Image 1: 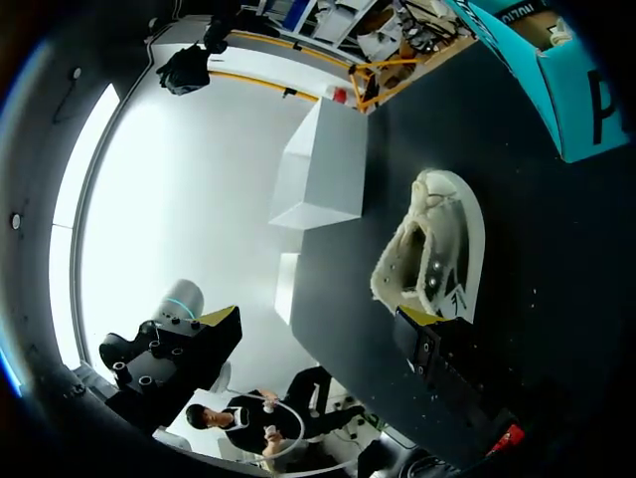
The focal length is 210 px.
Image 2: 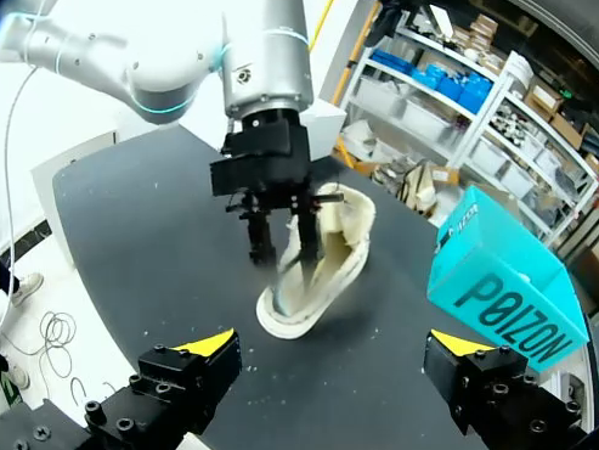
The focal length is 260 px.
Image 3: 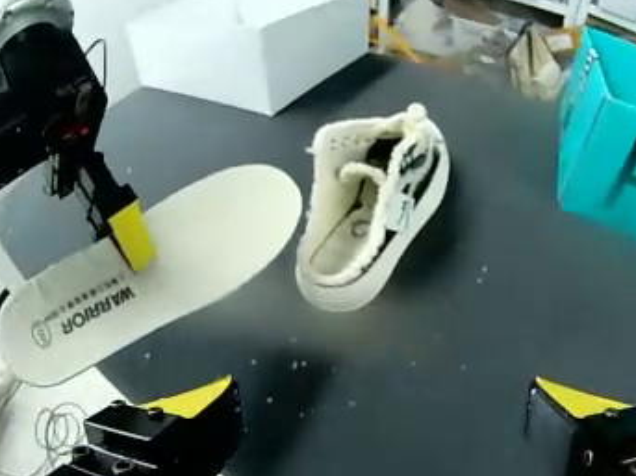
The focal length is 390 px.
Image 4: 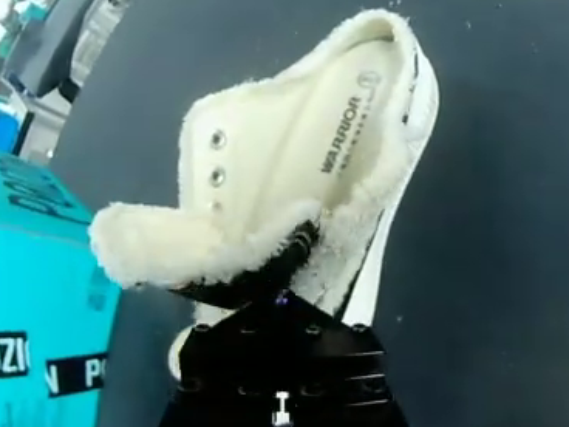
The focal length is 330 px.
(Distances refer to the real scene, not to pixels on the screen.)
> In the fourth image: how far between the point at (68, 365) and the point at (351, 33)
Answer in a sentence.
Taking depth into account, the point at (68, 365) and the point at (351, 33) are 15.7 inches apart.
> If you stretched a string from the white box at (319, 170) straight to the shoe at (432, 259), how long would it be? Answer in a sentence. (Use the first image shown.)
The distance from the white box at (319, 170) to the shoe at (432, 259) is 12.6 inches.
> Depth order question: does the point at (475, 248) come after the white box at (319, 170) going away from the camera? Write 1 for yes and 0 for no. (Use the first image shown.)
0
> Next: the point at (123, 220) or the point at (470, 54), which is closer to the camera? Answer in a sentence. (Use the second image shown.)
The nearer to the camera, of the point at (123, 220) and the point at (470, 54), is the point at (123, 220).
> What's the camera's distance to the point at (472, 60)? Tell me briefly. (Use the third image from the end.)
The depth of the point at (472, 60) is 56.9 inches.
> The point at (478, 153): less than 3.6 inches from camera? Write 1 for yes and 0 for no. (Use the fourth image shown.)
0
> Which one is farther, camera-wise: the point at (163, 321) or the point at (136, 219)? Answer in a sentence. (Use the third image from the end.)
Seen from the camera, of the point at (163, 321) and the point at (136, 219) the further one is the point at (136, 219).
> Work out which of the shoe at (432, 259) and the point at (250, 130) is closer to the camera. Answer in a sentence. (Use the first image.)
From the camera's viewpoint, the closer of the shoe at (432, 259) and the point at (250, 130) is the shoe at (432, 259).
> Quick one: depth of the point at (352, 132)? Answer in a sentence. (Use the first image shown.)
The point at (352, 132) has a depth from the camera of 18.7 inches.
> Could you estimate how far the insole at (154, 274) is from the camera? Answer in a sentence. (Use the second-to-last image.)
The insole at (154, 274) appears at a camera distance of 9.1 inches.
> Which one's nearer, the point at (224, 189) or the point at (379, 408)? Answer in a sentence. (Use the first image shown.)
Of the point at (224, 189) and the point at (379, 408), the camera is closer to the point at (379, 408).
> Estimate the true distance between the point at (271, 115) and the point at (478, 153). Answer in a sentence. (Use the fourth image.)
The point at (271, 115) and the point at (478, 153) sit about 5.0 inches from each other.
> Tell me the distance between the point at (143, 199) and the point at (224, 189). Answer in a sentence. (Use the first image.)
The point at (224, 189) lies at a distance from the point at (143, 199) of about 27.3 inches.
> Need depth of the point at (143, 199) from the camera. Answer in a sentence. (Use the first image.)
Looking through the camera, the point at (143, 199) is about 46.6 inches away.
